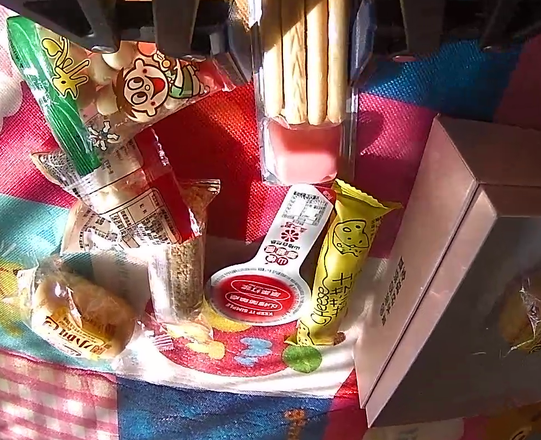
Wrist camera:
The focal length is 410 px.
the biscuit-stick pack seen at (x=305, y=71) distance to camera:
12 cm.
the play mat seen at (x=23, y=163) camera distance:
20 cm.
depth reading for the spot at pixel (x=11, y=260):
25 cm.
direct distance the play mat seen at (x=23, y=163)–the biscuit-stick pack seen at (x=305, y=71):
17 cm.
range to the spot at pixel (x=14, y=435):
35 cm.
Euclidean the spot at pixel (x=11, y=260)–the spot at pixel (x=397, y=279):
25 cm.
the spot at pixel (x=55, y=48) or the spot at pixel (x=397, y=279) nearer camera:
The spot at pixel (x=55, y=48).
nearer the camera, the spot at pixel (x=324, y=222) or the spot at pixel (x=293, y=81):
The spot at pixel (x=293, y=81).
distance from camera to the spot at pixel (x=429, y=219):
18 cm.
